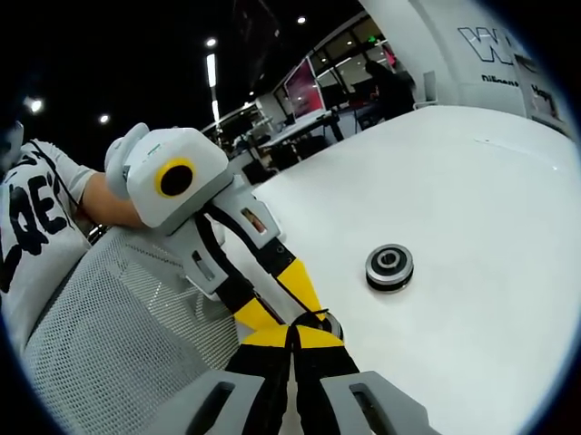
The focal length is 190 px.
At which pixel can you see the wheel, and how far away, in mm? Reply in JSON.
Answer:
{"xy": [327, 323], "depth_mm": 126}

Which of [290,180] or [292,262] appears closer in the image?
[292,262]

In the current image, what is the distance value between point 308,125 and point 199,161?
23.66 inches

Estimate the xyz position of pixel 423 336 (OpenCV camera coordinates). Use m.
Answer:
(0.091, 0.074, 0.096)

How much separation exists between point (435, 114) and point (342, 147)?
18.83 inches

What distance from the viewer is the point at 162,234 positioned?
13.0 cm

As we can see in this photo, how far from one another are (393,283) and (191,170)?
0.165m

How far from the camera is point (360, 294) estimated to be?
0.501ft

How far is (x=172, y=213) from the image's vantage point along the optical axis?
0.120 m

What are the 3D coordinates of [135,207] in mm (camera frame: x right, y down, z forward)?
(-102, -15, 93)

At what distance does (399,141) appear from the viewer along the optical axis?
401 millimetres

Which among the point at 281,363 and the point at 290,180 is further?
the point at 290,180

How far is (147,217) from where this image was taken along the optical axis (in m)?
0.101

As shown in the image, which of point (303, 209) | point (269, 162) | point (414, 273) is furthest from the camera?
point (269, 162)

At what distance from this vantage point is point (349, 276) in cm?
17.4

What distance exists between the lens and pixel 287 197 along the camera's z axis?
40.4 centimetres

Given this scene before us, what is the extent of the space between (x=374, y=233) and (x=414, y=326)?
0.387 feet

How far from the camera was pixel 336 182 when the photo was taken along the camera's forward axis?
35.6cm
